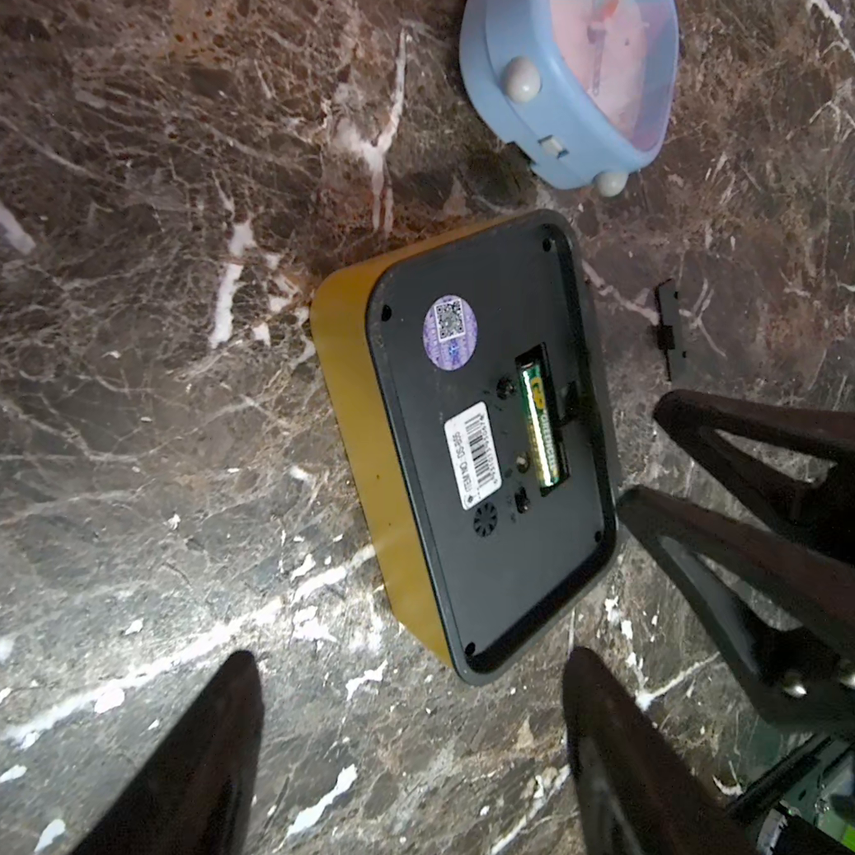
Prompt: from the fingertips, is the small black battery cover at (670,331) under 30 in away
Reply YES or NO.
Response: YES

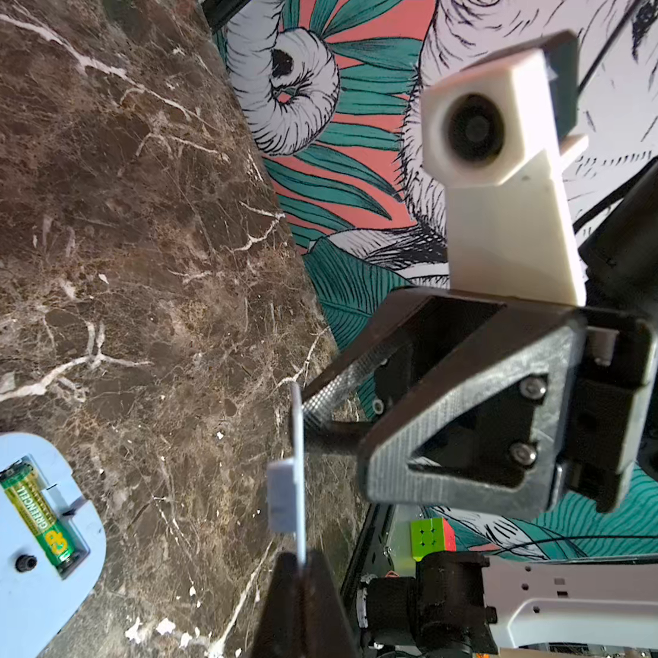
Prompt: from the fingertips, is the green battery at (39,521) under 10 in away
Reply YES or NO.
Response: YES

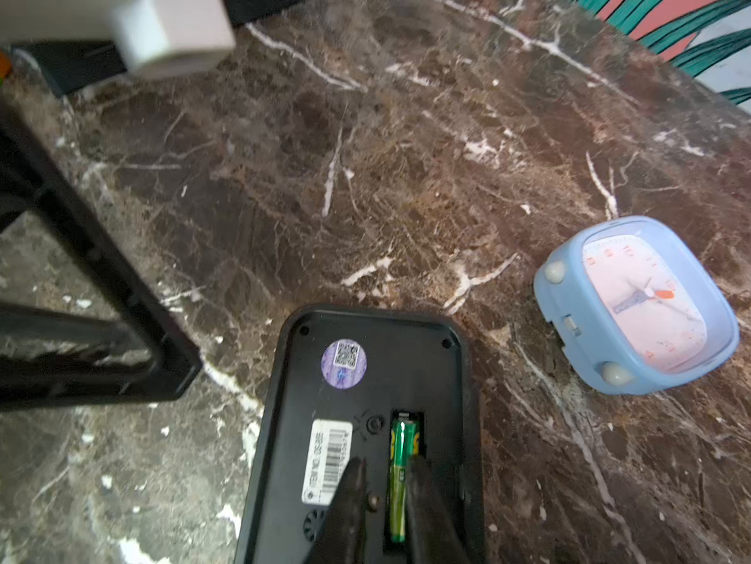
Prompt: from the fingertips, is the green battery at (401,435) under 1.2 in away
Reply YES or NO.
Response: NO

